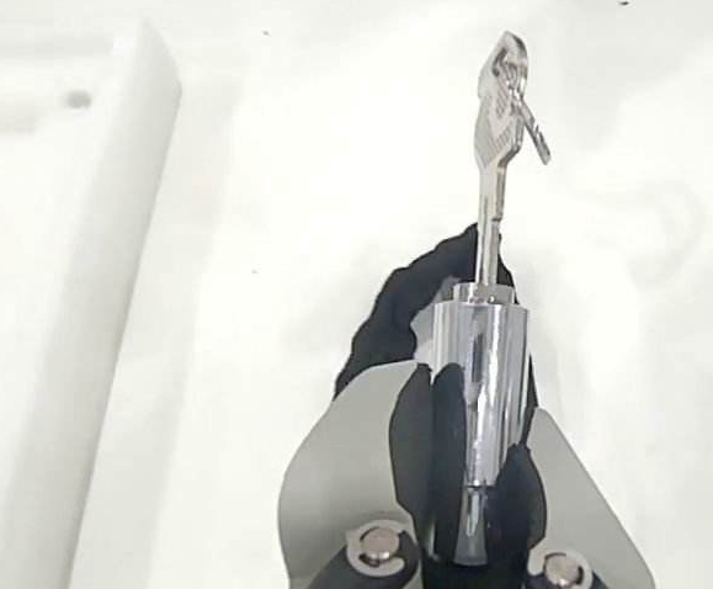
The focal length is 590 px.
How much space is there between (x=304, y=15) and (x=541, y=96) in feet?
0.524

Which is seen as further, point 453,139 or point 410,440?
point 453,139

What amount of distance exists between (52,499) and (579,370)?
231mm

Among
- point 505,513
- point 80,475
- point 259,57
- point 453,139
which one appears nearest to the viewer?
point 505,513

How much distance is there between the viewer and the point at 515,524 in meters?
0.094

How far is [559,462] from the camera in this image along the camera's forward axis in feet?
0.322

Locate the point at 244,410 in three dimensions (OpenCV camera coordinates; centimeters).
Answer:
(-5.1, 5.2, 27.5)

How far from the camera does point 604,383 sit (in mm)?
258

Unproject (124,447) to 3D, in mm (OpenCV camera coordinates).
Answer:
(-102, 68, 274)

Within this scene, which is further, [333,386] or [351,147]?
[351,147]

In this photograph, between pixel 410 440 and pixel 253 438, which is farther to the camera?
pixel 253 438

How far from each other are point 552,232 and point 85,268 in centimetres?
22.1

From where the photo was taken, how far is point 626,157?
1.083 ft

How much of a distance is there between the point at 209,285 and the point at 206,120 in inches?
4.40

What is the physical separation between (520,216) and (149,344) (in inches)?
7.68

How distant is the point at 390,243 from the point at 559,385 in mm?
114

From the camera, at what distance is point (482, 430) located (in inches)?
4.07

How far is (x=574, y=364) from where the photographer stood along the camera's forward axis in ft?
0.871

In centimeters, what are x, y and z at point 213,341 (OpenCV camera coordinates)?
(-6.7, 2.3, 29.7)

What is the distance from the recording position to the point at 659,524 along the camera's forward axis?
22.0 cm

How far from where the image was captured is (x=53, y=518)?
246mm

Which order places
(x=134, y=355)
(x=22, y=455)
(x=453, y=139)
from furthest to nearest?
(x=453, y=139) → (x=134, y=355) → (x=22, y=455)

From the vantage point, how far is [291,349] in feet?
0.948
